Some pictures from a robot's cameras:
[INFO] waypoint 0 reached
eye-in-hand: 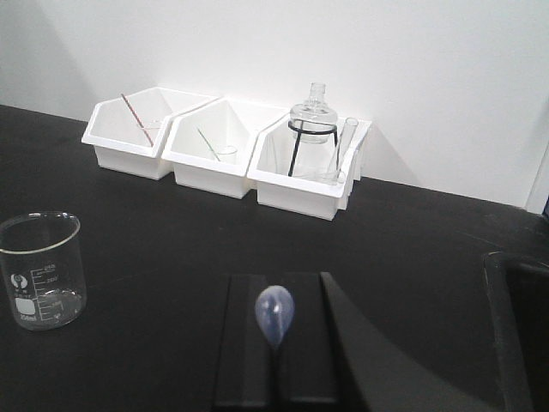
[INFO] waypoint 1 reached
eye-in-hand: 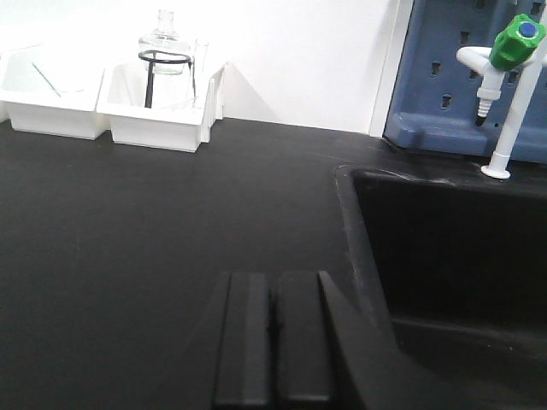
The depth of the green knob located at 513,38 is 422 mm.
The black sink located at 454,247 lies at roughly 669 mm from the camera.
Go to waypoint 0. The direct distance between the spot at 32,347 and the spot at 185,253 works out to 203 mm.
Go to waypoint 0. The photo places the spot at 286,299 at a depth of 100 mm.
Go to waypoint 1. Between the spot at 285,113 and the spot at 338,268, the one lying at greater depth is the spot at 285,113.
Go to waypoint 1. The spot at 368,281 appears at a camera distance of 401 mm.
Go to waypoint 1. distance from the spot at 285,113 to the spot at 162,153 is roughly 289 mm
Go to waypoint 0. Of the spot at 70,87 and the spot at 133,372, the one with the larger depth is the spot at 70,87.
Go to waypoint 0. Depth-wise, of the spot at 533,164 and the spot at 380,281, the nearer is the spot at 380,281.
